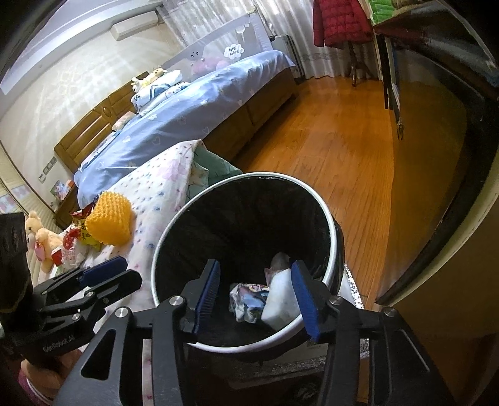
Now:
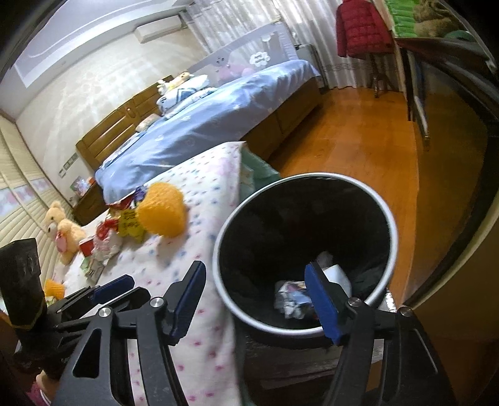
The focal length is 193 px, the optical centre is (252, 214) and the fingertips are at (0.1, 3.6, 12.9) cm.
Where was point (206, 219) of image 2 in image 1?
[147, 227]
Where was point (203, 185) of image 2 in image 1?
[151, 191]
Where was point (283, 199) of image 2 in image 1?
[225, 202]
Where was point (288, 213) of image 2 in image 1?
[234, 216]
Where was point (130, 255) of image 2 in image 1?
[91, 263]
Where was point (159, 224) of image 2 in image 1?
[106, 235]
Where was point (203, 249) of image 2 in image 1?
[141, 259]
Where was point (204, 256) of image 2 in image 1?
[142, 266]
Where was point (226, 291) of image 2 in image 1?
[160, 300]
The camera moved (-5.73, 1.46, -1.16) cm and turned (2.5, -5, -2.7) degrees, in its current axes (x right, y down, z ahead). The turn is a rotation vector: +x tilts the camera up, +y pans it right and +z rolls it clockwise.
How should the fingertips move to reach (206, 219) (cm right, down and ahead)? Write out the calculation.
Match in image 1: (147, 227)
Lens distortion: too large to triangulate
Estimated depth ≈ 24.7 cm
Right of the camera ≈ -6.0 cm
Down from the camera ≈ 0.5 cm
Offset = (right, down, depth) - fingertips = (-6.0, 0.5, 24.7) - (0.1, 3.6, 12.9) = (-6.1, -3.1, 11.8) cm
Would the fingertips close on that exact spot? no
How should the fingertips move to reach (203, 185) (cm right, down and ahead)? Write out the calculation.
Match in image 1: (151, 191)
Lens distortion: too large to triangulate
Estimated depth ≈ 30.8 cm
Right of the camera ≈ -8.1 cm
Down from the camera ≈ -4.8 cm
Offset = (right, down, depth) - fingertips = (-8.1, -4.8, 30.8) - (0.1, 3.6, 12.9) = (-8.2, -8.4, 17.9) cm
Would the fingertips close on that exact spot? no
